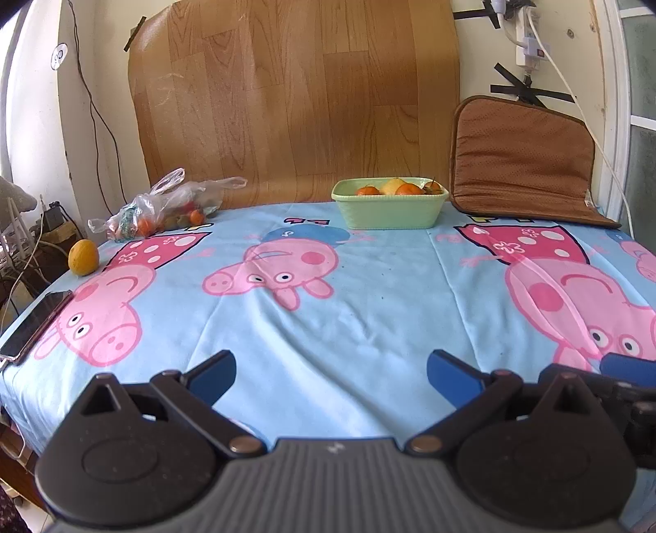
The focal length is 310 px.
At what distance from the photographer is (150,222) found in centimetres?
51.7

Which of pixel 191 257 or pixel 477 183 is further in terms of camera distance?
pixel 477 183

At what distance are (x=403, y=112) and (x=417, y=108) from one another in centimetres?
3.1

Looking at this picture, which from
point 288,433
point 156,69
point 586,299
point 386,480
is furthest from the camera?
point 156,69

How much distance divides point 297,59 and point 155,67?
35.9cm

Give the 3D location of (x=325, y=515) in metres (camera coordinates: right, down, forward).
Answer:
(-0.002, 0.039, 0.041)

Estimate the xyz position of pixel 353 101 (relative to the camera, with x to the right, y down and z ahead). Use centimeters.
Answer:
(3.4, -35.8, 52.9)

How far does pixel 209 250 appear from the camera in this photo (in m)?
0.42

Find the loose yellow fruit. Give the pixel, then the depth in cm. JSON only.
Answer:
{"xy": [83, 256], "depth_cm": 38.5}

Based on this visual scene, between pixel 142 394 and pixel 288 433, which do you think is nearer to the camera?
pixel 142 394

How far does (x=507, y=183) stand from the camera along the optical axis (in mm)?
559

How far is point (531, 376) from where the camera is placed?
0.19 metres

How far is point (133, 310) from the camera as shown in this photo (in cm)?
29.8

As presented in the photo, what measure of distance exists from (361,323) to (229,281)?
16.9 cm

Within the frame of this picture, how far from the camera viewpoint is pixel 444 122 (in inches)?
21.17

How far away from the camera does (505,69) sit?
0.45 meters

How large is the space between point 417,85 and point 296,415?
0.59 meters

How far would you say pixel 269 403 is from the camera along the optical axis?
0.20m
